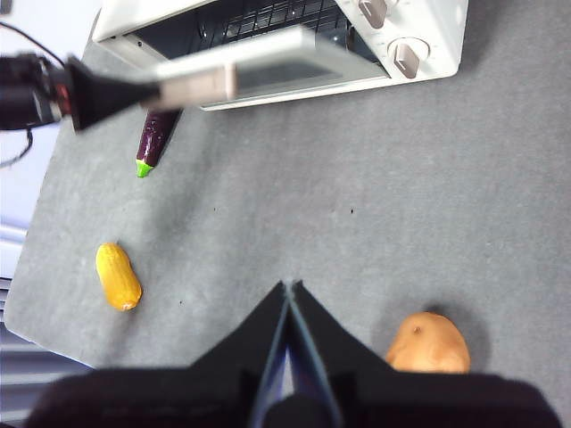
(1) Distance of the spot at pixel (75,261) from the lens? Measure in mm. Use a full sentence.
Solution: The camera is separated from the spot at pixel (75,261) by 744 mm.
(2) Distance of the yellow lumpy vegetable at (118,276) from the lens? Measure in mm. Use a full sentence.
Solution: The camera is separated from the yellow lumpy vegetable at (118,276) by 603 mm.
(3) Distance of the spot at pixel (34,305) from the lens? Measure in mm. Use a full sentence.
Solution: The camera is separated from the spot at pixel (34,305) by 788 mm.
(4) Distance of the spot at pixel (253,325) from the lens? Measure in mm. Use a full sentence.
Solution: The camera is separated from the spot at pixel (253,325) by 97 mm.
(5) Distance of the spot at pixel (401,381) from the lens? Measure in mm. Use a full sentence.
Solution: The camera is separated from the spot at pixel (401,381) by 57 mm.
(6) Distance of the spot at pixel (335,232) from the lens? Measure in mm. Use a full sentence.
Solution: The camera is separated from the spot at pixel (335,232) by 454 mm.
